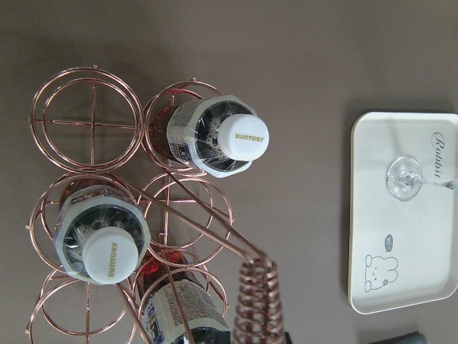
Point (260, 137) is 0.219 m above the table.
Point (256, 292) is 0.300 m above the table.
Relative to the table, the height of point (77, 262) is 0.199 m.
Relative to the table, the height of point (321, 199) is 0.000 m.
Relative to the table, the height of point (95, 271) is 0.221 m.
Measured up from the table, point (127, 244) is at 0.220 m.
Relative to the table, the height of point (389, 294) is 0.000 m.
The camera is 0.425 m above the table.
